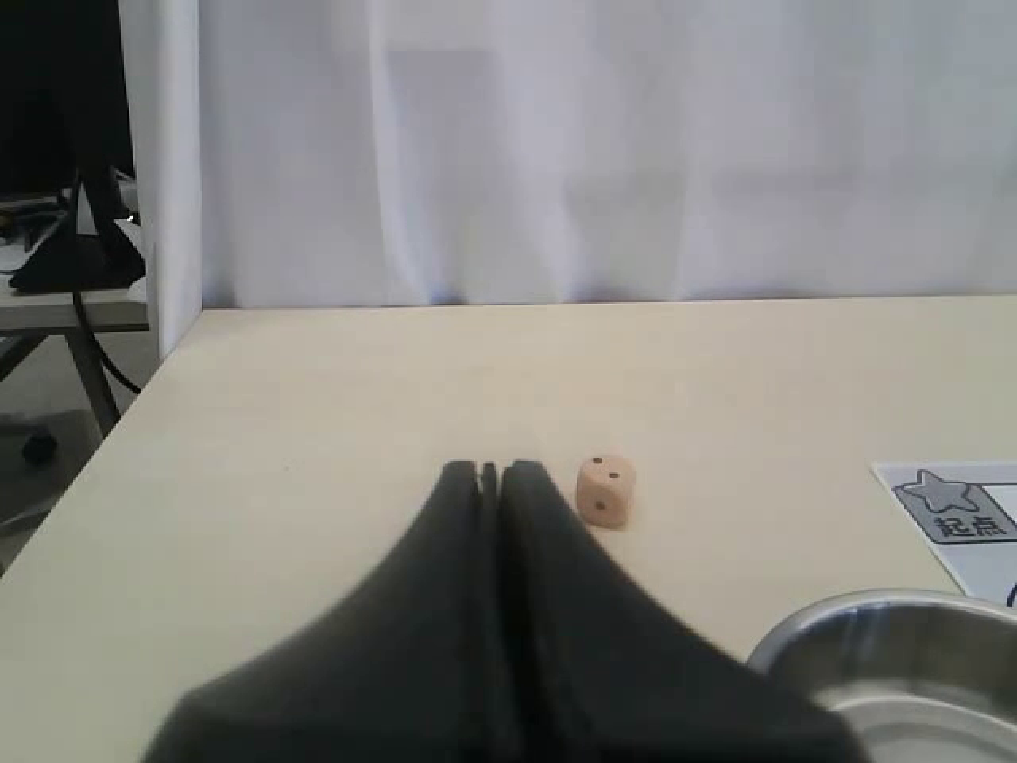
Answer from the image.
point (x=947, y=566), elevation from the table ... 0.00 m.
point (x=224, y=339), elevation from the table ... 0.00 m.
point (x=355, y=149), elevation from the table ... 0.14 m.
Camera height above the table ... 0.29 m.
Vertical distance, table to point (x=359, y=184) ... 0.11 m.
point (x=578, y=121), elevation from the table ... 0.16 m.
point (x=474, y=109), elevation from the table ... 0.17 m.
